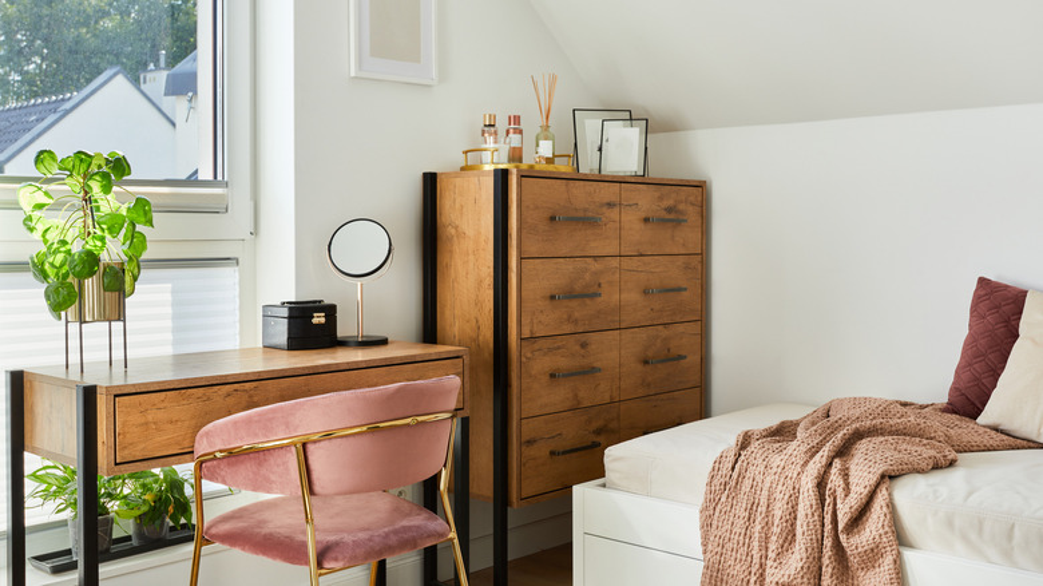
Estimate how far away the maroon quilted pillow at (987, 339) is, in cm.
281.8
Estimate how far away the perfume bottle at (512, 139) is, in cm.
314.8
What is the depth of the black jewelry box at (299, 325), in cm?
268.9
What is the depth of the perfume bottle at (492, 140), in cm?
314.9
